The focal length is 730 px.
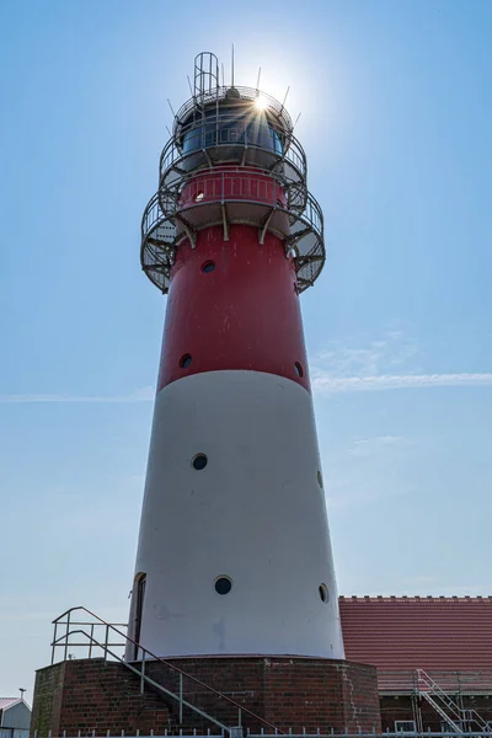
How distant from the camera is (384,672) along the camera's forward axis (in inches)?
806

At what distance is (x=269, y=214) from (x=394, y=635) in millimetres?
13072

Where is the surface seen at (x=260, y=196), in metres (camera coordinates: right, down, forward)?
(0.37, -4.54, 19.09)

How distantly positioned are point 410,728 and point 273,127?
17.4 meters

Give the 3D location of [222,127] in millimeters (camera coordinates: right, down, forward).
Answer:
(-666, -6713, 20203)

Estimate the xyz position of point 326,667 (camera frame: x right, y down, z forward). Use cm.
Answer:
(157, 580, 1414)

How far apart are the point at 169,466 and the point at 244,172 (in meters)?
8.02

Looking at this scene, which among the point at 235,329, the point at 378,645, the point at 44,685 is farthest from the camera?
the point at 378,645

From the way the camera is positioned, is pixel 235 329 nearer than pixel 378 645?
Yes

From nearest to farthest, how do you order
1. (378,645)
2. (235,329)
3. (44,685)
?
(44,685) → (235,329) → (378,645)

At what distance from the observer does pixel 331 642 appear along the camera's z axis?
51.3 feet

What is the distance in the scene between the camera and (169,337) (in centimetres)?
1873

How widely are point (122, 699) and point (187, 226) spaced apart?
11325 millimetres

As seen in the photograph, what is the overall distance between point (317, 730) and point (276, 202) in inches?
487

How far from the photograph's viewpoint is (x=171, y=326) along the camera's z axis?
1880 centimetres

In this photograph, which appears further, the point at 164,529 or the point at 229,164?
the point at 229,164

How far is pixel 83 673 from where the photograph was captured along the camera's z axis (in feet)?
44.6

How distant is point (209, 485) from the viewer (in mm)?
16031

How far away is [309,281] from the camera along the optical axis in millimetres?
21953

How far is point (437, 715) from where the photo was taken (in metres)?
20.5

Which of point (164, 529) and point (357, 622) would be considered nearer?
point (164, 529)

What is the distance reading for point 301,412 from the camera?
17688 mm

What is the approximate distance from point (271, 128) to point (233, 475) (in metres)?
10.4
